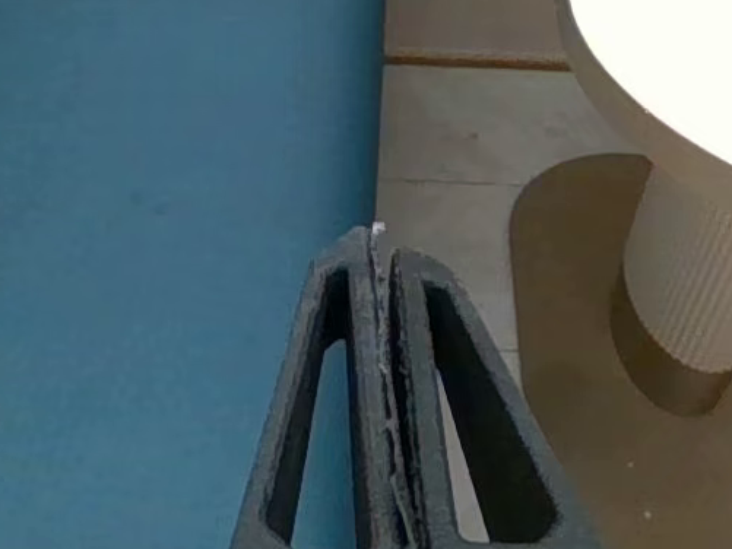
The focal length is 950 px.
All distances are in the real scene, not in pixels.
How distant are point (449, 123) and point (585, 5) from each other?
1260 millimetres

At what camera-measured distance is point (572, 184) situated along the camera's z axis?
157.7cm

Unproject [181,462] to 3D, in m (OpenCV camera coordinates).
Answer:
(-0.120, 0.122, 0.614)

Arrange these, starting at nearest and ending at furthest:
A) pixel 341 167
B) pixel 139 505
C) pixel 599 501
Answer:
1. pixel 139 505
2. pixel 341 167
3. pixel 599 501

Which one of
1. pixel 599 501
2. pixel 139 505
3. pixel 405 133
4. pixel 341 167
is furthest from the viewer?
pixel 405 133

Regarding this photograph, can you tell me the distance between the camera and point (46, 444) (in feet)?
2.03

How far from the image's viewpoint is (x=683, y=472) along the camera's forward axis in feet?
3.99

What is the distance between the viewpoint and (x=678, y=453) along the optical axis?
48.61 inches

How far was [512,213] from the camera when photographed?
153.2 centimetres

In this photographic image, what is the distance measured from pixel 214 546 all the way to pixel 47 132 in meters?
0.45

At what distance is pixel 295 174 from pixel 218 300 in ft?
0.50

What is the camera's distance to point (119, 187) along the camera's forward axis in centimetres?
79.8

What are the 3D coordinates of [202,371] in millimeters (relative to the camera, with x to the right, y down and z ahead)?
(-115, 68, 666)

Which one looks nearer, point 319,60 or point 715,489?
point 319,60

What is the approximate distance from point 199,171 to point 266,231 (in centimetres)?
9.5

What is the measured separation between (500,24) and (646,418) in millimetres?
827

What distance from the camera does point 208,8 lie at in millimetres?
992

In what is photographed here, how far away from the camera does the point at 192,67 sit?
0.92m

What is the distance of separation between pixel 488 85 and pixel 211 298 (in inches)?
46.48

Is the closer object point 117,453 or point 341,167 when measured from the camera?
point 117,453

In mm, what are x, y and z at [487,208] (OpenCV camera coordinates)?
(191, -106, 1556)

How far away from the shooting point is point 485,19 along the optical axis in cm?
177.4

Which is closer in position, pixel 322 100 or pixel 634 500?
pixel 322 100
